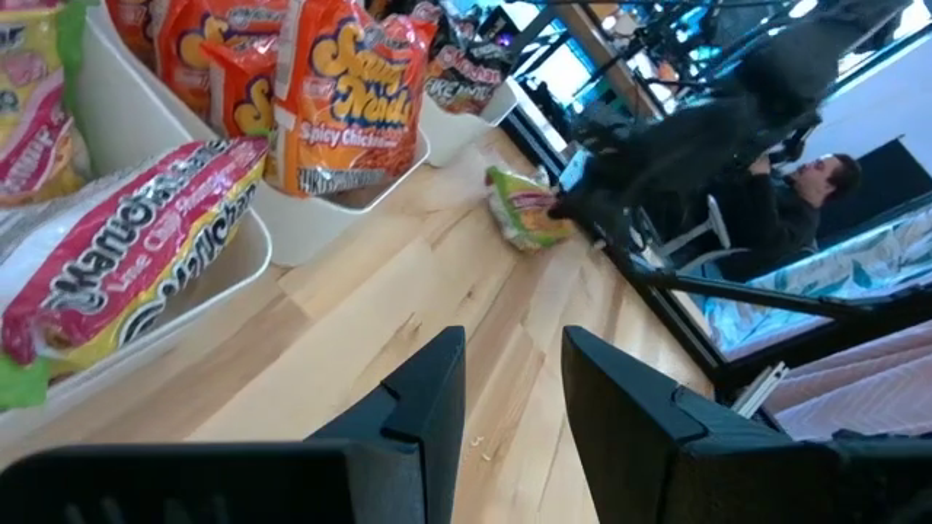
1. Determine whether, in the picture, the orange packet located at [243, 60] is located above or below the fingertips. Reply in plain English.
In the picture, the orange packet located at [243, 60] is above the fingertips.
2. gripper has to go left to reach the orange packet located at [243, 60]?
yes
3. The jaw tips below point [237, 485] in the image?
No.
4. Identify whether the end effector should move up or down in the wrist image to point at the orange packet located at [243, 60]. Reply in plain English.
Going by the hand-eye camera, the hand must shift toward the orange packet located at [243, 60] up.
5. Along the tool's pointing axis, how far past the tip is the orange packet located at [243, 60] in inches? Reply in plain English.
In the gripper's forward direction, the gap from the tips to the orange packet located at [243, 60] measures 6.8 in.
